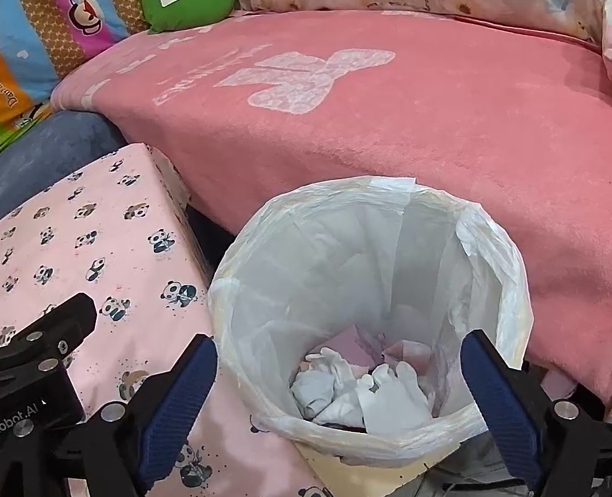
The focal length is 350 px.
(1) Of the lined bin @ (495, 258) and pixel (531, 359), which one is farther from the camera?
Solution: pixel (531, 359)
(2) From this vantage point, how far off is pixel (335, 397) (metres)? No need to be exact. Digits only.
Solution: 0.36
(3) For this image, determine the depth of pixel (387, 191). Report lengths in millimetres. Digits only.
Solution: 324
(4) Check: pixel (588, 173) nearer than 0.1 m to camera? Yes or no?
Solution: no
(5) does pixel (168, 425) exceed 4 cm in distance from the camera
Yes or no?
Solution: yes
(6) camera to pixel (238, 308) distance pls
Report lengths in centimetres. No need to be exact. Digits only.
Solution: 28
